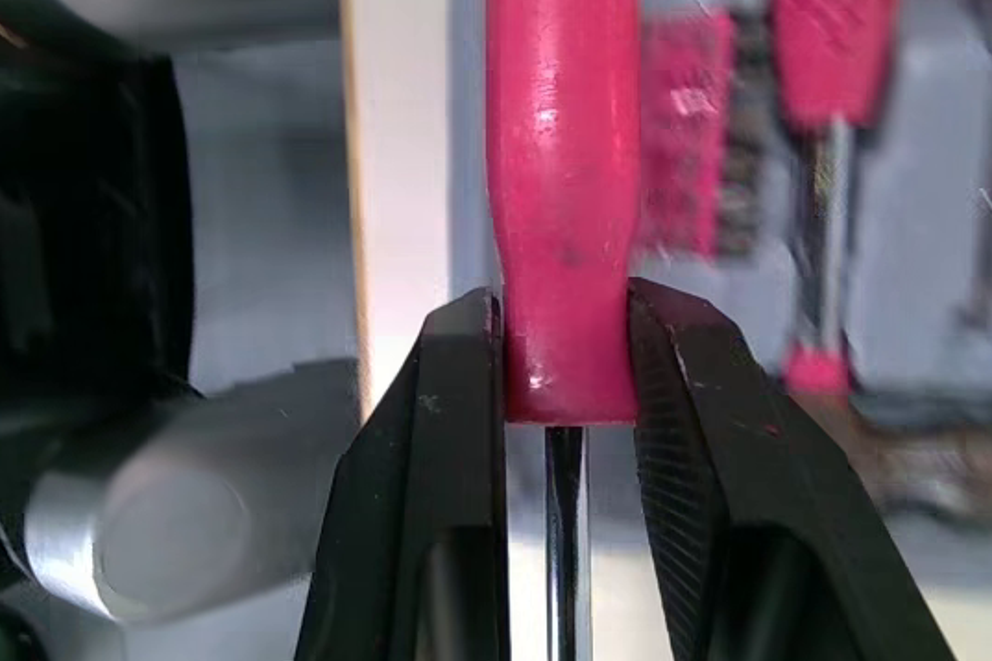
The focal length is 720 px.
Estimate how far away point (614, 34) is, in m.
0.087
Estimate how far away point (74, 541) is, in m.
0.269
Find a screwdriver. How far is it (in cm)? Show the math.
Pixel: (566, 82)
Endpoints: (499, 247), (629, 247)
Size in the image = 629 - 499 = 130 px
Real size ≈ 1.6 cm
Depth = focal length · real size / size in the image = 720 · 1.6 / 130 = 8.9 cm
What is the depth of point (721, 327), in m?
0.078
